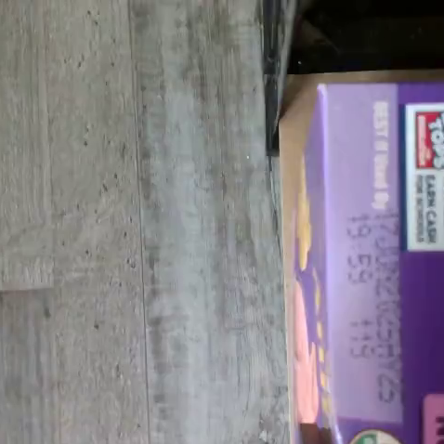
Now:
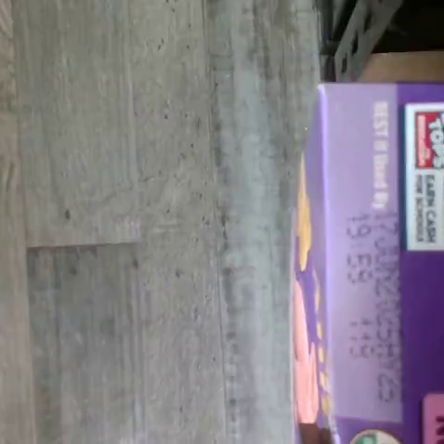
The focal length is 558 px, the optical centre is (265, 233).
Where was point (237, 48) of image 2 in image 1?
[168, 66]
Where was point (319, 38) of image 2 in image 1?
[261, 55]
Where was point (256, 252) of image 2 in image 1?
[190, 299]
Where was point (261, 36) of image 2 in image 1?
[196, 52]
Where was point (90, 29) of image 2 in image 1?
[0, 44]
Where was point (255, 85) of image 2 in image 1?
[190, 108]
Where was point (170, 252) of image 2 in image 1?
[88, 299]
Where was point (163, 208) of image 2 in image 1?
[82, 248]
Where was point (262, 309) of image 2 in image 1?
[196, 366]
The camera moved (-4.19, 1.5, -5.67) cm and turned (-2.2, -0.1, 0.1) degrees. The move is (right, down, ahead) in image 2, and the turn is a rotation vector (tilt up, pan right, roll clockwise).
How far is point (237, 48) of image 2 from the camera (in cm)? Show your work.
In image 1: (168, 66)
Lens distortion: small
Corrected for the turn = (168, 66) rotated by (2.2, 0.1, -0.1) degrees = (167, 43)
Parallax in x = 167 − 237 = -70 px
Pixels from centre = 167 − 265 = -98 px
Depth = (focal length × move right − pixels from centre × move ahead) ÷ parallax = (558 × (-4.19) − (-98) × (-5.67)) ÷ (-70) = (-2338.02 − 555.66) ÷ (-70) = -2893.68 ÷ (-70) = 41.3 cm
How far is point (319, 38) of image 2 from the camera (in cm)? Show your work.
In image 1: (261, 55)
Lens distortion: small
Corrected for the turn = (261, 55) rotated by (2.2, 0.1, -0.1) degrees = (262, 31)
Parallax in x = 262 − 319 = -57 px
Pixels from centre = 262 − 265 = -3 px
Depth = (focal length × move right − pixels from centre × move ahead) ÷ parallax = (558 × (-4.19) − (-3) × (-5.67)) ÷ (-57) = (-2338.02 − 17.01) ÷ (-57) = -2355.03 ÷ (-57) = 41.3 cm
